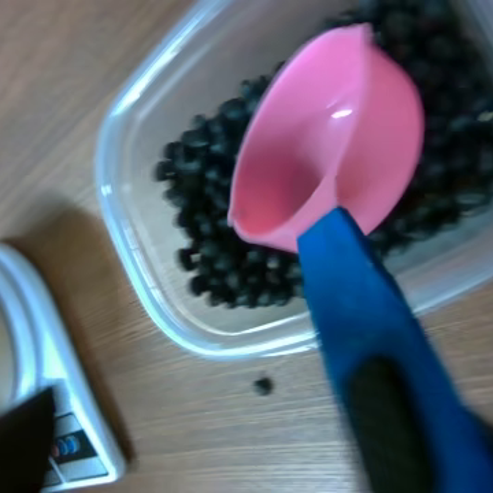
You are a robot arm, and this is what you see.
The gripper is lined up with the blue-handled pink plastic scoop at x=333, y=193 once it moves 2.5 cm right and 3.2 cm up.
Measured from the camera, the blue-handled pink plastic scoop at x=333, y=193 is 12.8 cm away.
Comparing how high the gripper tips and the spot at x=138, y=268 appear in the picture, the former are lower.
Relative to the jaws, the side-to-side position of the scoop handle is 2.7 cm right.
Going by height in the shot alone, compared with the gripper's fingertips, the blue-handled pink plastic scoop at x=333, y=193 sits higher.
